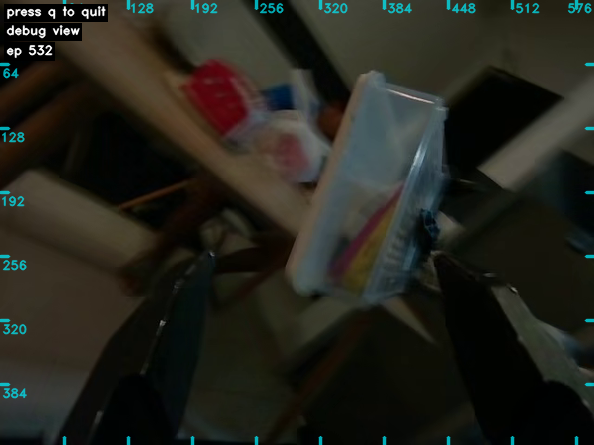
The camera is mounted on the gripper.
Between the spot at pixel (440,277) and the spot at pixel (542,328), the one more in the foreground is the spot at pixel (542,328).
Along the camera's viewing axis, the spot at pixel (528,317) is 8 cm out.
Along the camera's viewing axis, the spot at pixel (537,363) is 7 cm out.
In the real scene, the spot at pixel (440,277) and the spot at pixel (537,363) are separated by 4 cm, point to point.
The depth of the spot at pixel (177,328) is 8 cm.
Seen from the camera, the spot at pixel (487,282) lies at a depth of 9 cm.
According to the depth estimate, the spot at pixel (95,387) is 6 cm from the camera.
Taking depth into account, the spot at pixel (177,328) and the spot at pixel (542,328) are 7 cm apart.
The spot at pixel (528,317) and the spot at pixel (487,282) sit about 1 cm from each other.
